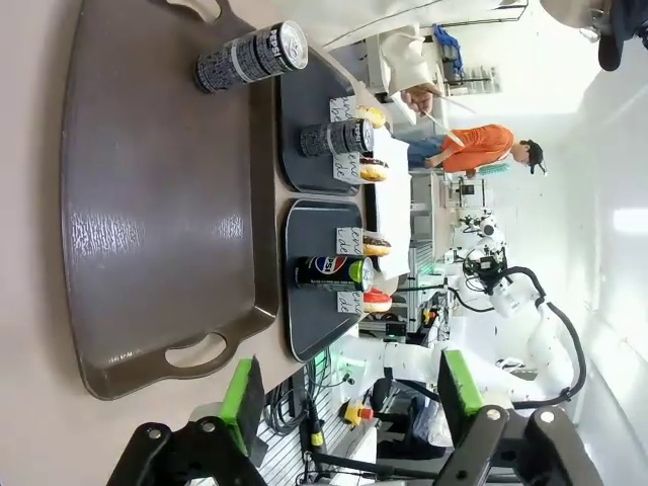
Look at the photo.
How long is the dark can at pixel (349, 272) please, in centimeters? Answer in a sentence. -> Physically, the dark can at pixel (349, 272) is about 11.7 centimeters in length.
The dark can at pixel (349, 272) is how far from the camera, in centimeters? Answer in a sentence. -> The distance between the lens and the dark can at pixel (349, 272) is 51.0 centimeters.
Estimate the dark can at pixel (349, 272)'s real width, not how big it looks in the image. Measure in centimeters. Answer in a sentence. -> The span of the dark can at pixel (349, 272) from edge to edge is 5.0 centimeters.
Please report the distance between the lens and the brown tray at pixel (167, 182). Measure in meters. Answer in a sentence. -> From the lens, the brown tray at pixel (167, 182) is about 0.327 meters away.
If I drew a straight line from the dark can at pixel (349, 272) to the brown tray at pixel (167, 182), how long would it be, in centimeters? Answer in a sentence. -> The real-world distance between the dark can at pixel (349, 272) and the brown tray at pixel (167, 182) is approximately 27.8 centimeters.
